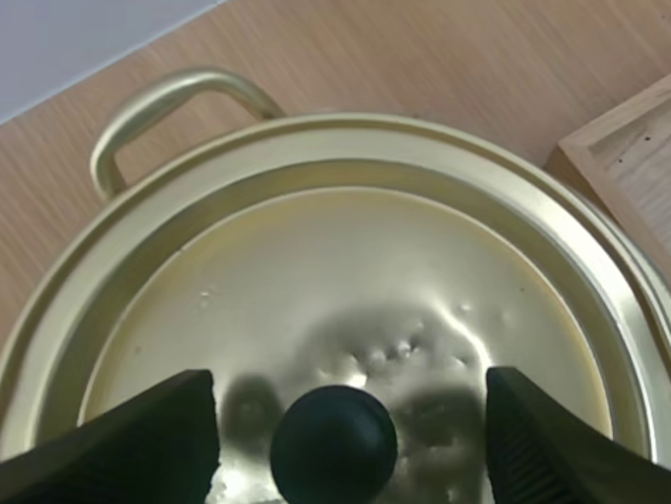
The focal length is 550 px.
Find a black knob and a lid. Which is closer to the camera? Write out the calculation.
Black knob: pixel (334, 449), depth ≈ 11.4 cm
Lid: pixel (390, 257), depth ≈ 14.5 cm
Depths: 11.4 < 14.5
Closer: black knob
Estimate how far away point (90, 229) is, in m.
0.141
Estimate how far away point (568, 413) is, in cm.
9.5
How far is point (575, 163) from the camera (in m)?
0.203
